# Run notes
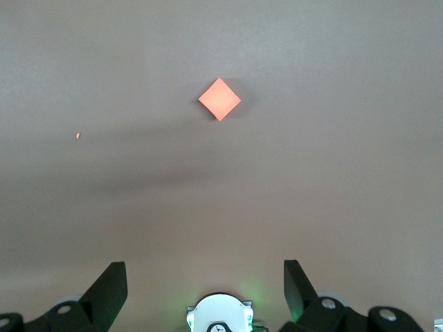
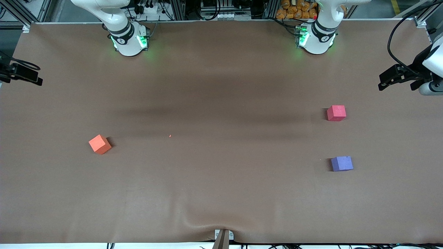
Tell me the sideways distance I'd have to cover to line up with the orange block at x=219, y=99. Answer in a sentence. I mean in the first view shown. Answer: The lateral shift required before the jaws line up with the orange block at x=219, y=99 is 8 millimetres to the right.
